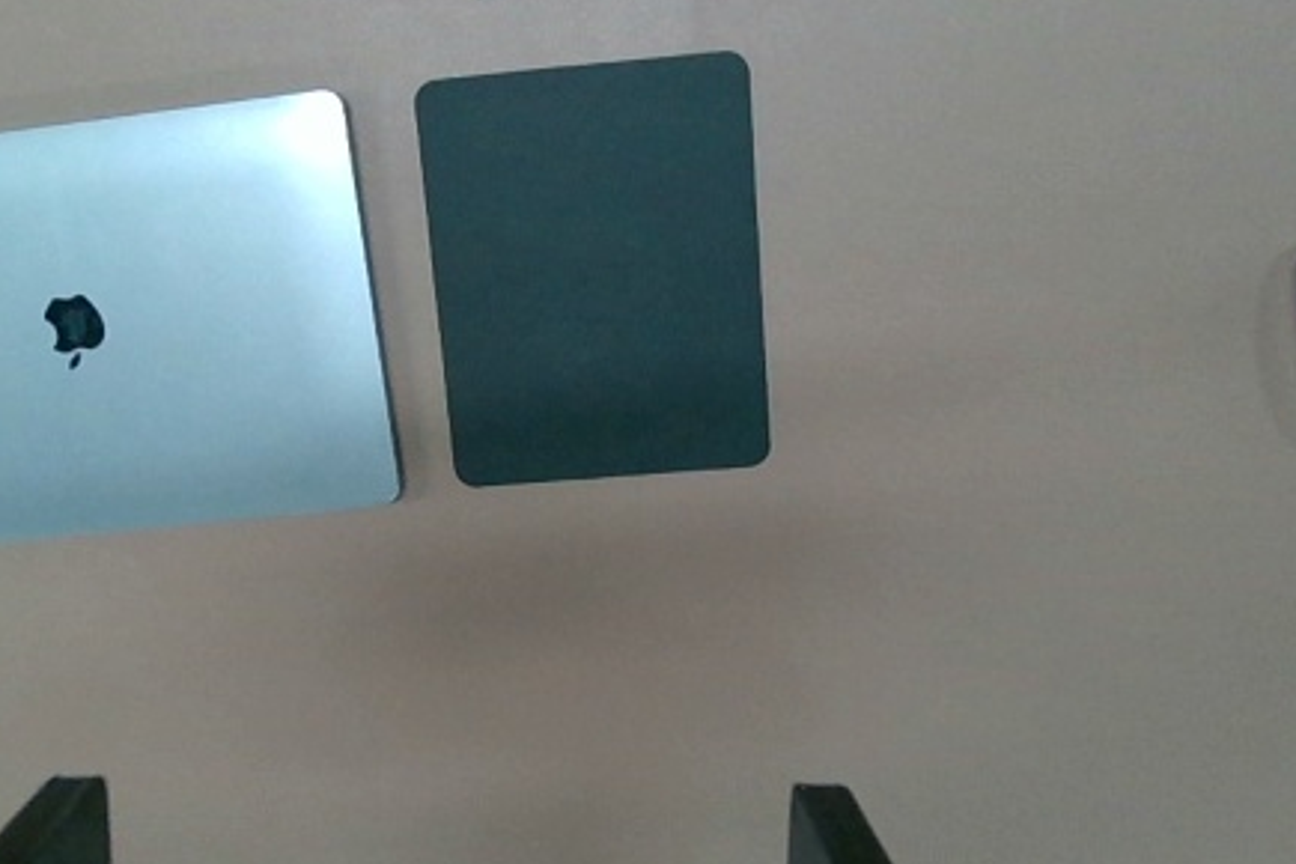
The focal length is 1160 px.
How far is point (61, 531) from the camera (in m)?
0.62
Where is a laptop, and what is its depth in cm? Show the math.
Pixel: (81, 329)
Opposite edges: (55, 125), (108, 527)
Span in the image = sqrt((108 - 55)**2 + (527 - 125)**2) = 405 px
Actual span ~ 20.9 cm
Depth = focal length * actual span / span in the image = 1160 * 20.9 / 405 = 59.9 cm
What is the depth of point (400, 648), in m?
0.63
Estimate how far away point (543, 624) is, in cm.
62.0
